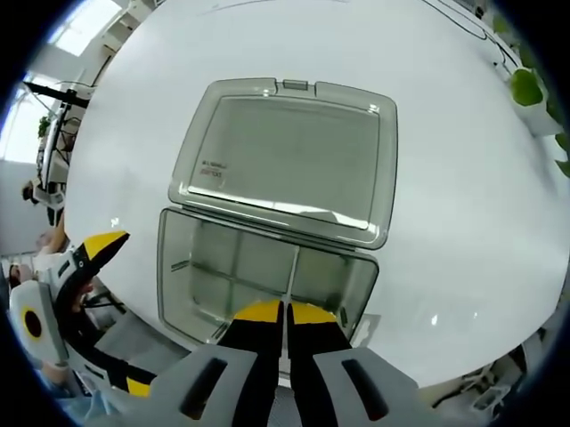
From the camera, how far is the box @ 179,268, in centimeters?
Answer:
15.4 centimetres
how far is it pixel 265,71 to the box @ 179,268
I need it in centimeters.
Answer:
21.7 centimetres
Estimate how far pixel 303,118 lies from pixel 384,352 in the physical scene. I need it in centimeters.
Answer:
23.6 centimetres
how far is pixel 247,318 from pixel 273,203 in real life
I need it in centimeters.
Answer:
7.6 centimetres
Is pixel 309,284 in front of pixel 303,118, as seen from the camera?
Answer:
no
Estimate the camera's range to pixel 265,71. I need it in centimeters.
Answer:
15.5 centimetres
